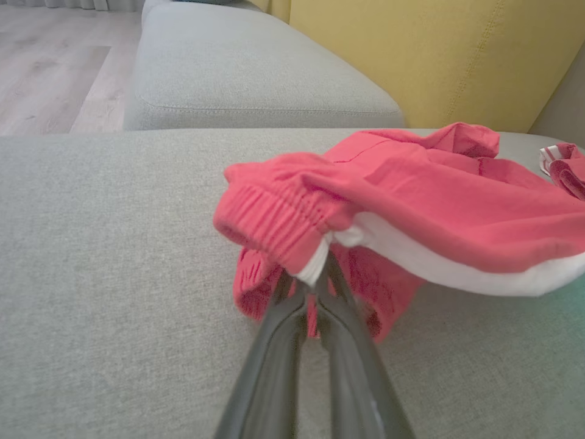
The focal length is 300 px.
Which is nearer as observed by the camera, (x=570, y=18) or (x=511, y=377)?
(x=511, y=377)

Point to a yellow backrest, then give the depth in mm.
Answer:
[438, 55], 605 mm

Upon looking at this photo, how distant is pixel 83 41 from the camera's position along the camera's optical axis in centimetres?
193.1

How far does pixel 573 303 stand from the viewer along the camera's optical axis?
7.97 inches

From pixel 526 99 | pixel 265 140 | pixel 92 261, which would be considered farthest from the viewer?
pixel 526 99

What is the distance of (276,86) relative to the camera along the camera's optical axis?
574 mm

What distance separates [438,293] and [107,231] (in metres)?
0.229

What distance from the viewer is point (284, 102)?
554mm

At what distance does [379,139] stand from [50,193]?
0.260 metres

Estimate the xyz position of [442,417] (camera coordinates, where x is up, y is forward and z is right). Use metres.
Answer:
(-0.101, 0.141, 0.076)

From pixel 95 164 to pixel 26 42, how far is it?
7.560ft

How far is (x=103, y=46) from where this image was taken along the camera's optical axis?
189.4 centimetres

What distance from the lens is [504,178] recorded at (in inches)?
9.21

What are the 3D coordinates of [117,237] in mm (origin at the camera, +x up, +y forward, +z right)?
(-12, 204, -117)

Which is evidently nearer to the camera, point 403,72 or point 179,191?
point 179,191

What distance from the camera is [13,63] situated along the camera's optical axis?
1505 millimetres

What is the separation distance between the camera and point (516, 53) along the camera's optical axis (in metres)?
0.543

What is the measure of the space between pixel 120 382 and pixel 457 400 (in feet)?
0.558
